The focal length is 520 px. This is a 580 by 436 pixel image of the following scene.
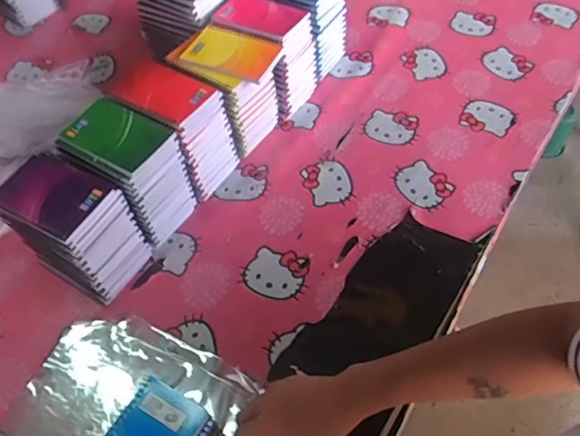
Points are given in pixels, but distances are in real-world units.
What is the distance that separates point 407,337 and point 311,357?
4.85 inches

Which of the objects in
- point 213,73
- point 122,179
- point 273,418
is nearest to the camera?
point 273,418

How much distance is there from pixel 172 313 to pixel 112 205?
159mm

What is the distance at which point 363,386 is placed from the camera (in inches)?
19.59

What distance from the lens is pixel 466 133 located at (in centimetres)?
83.8

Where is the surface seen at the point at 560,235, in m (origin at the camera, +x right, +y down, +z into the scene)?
(0.966, 0.064, 1.849)

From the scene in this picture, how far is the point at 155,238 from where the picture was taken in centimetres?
71.5

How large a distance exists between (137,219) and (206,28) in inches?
12.95

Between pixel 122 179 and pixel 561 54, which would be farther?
pixel 561 54

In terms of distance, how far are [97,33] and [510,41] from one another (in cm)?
81.8

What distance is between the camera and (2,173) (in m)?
0.76

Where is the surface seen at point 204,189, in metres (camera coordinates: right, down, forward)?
(-0.127, -0.042, 0.765)

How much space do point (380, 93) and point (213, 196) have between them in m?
0.35

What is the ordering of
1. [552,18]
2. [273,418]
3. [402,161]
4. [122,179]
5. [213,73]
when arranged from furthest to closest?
[552,18] → [402,161] → [213,73] → [122,179] → [273,418]

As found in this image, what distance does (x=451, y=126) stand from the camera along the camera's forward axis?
847 mm

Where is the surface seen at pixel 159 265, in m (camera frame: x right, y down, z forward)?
(-0.179, 0.065, 0.710)

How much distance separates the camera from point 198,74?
2.411ft

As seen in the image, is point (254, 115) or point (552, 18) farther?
point (552, 18)

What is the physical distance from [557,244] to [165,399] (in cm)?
168.2

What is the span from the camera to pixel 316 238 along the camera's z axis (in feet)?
2.39

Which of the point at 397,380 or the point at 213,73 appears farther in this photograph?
the point at 213,73

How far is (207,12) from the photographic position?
0.83 metres

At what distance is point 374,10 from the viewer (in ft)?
3.45
